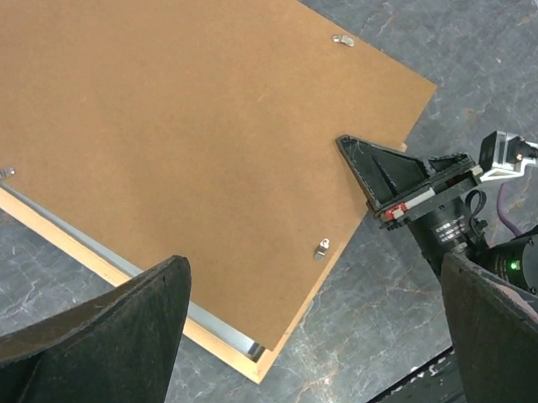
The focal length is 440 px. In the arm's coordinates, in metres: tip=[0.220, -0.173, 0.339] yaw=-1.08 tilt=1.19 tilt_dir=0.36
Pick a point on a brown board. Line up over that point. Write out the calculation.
Brown board: at (163, 90)
Where the gripper would land: (218, 314)
Offset right in the image: about -0.072 m
Offset up in the image: about 0.222 m
Image right, in the arm's axes = (cos(yaw), sin(yaw)) = (cos(-1.08), sin(-1.08)) = (0.471, -0.882)
Image up, in the arm's axes = (-sin(yaw), cos(yaw)) = (0.882, 0.471)
Move = offset right * image right + offset up * image up = -0.072 * (0.471, -0.882) + 0.222 * (0.882, 0.471) = (0.162, 0.168) m
New position = tip + move = (0.220, -0.173) + (0.162, 0.168) = (0.382, -0.005) m
Distance to move = sqrt(0.162^2 + 0.168^2) = 0.233 m
Lined up to begin with (within 0.02 m)? 0.233 >= 0.02, so no
